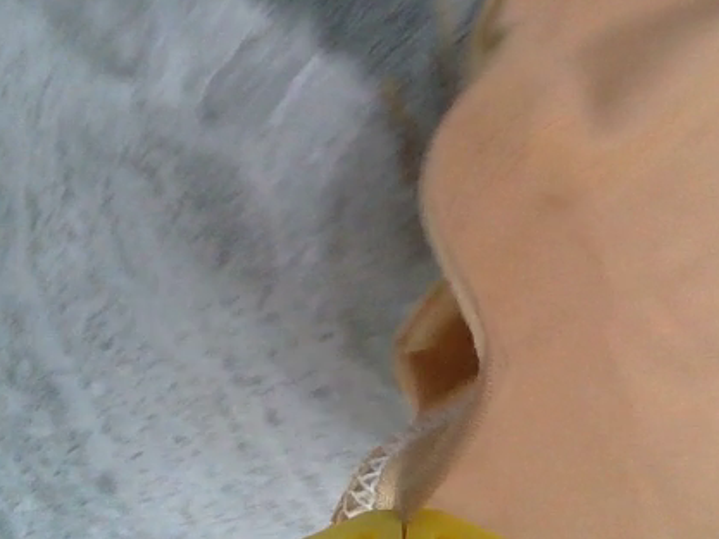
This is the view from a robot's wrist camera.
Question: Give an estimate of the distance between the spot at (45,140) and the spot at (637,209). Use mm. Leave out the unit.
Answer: 117

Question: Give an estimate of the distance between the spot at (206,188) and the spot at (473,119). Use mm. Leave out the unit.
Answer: 53

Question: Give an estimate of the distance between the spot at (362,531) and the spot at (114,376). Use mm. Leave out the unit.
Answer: 63

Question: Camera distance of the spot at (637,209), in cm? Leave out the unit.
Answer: 14.6

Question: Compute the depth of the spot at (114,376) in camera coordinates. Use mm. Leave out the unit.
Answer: 124

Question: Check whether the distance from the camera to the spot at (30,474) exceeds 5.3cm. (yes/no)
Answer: Yes.

